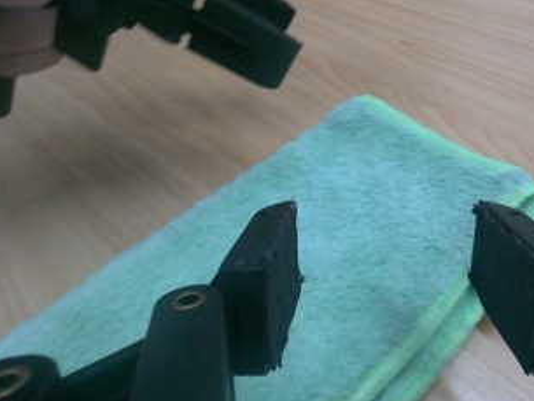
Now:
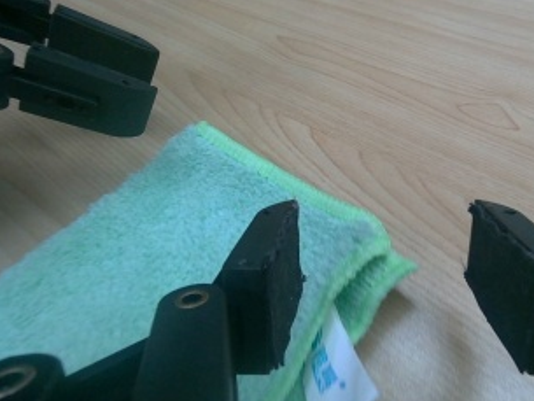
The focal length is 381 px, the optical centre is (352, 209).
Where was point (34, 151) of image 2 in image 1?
[207, 110]
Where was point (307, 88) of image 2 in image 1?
[433, 82]
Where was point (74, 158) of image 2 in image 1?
[242, 118]
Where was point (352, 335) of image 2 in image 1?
hidden
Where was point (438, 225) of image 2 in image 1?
out of view
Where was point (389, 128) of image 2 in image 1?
[508, 118]
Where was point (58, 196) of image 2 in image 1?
[235, 145]
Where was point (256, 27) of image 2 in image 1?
[381, 32]
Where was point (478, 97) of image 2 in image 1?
out of view
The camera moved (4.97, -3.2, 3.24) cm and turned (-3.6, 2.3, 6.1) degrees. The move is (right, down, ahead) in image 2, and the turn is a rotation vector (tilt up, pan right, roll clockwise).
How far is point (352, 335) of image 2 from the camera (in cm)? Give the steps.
Match in image 1: hidden, so can't triangulate
Depth by eye ≈ 10.3 cm
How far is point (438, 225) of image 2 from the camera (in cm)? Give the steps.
Match in image 1: out of view, so can't triangulate
Depth by eye ≈ 15.1 cm
